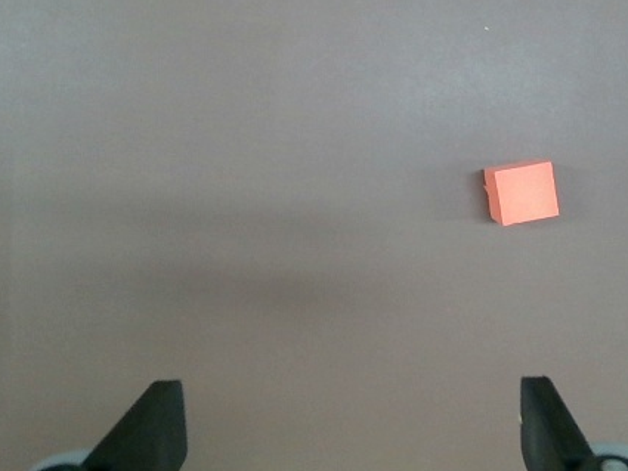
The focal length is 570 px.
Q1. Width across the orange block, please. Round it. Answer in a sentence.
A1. In reality, the orange block is 3 inches wide.

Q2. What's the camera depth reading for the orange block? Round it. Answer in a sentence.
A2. The distance from the camera to the orange block is 24 inches.

